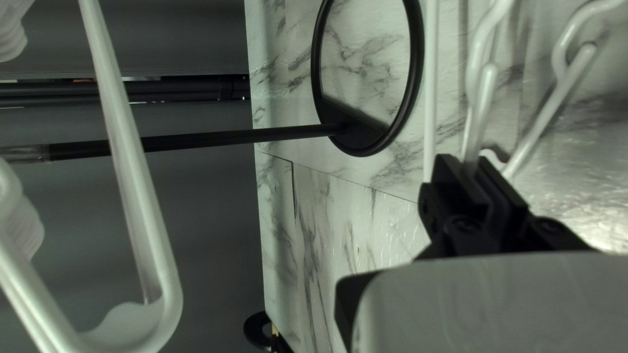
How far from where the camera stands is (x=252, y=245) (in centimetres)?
74.8

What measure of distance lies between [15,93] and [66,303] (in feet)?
1.149

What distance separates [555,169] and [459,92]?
0.073 metres

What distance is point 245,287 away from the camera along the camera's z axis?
756 mm

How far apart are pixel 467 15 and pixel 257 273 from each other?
25.81 inches

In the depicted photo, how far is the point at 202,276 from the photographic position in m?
0.713

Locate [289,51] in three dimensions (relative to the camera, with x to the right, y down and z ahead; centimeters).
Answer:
(-3.1, -16.1, 43.3)

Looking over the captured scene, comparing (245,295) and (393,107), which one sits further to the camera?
(245,295)

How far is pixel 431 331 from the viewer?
0.069 m

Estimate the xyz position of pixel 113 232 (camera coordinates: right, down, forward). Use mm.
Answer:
(-355, 83, 633)

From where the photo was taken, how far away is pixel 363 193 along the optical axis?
33.4 centimetres

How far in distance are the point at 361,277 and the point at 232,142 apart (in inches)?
8.25

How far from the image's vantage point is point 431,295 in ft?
0.246

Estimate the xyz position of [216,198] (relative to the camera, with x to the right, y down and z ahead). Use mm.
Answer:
(-193, 25, 702)

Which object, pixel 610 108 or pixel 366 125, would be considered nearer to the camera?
pixel 610 108

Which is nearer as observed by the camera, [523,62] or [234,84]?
[523,62]

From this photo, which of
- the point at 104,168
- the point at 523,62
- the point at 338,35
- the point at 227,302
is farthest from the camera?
the point at 227,302

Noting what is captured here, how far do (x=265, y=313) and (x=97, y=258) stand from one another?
316mm

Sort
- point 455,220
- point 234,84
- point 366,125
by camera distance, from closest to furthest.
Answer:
point 455,220 → point 366,125 → point 234,84

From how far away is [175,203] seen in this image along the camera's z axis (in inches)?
26.39

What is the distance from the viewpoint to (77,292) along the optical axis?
62.3 centimetres

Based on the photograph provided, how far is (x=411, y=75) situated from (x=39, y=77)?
0.573m

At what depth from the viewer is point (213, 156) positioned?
68.7 cm
